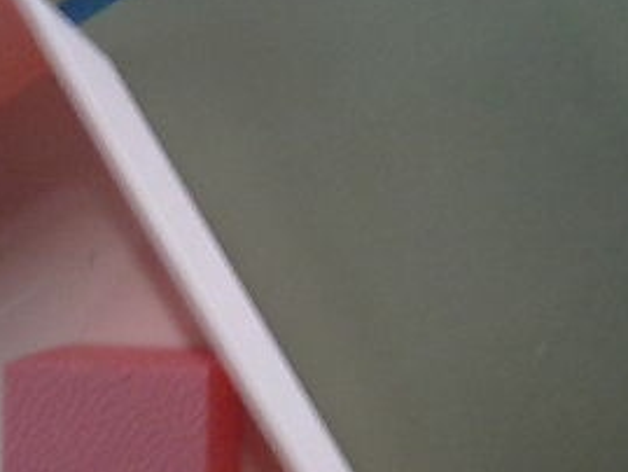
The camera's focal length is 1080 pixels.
Seen from the camera, the spot at pixel (x=594, y=262) lies at a depth of 350 mm.
The estimated depth of the spot at pixel (x=12, y=321) from the camera is 366 mm.
From where the picture was taken, the spot at pixel (x=449, y=206) is about 354 mm away.
Along the camera's viewing axis, the spot at pixel (x=603, y=368) is 350 mm out.
The z-distance from the camera to the spot at pixel (x=115, y=232) is 362 mm.
The camera is separated from the spot at pixel (x=267, y=447) by 358 mm.
